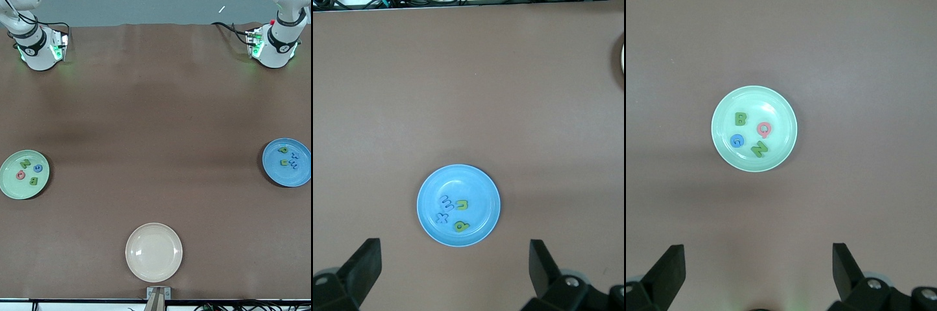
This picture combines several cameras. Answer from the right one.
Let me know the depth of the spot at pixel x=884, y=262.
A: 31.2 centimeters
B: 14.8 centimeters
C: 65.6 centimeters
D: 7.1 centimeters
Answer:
C: 65.6 centimeters
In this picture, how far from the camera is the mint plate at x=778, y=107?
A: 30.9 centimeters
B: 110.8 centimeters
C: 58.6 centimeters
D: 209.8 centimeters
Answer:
C: 58.6 centimeters
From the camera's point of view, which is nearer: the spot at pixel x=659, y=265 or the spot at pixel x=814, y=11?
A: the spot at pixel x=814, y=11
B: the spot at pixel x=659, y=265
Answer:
B: the spot at pixel x=659, y=265
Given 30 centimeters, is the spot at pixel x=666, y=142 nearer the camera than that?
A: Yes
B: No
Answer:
B: No
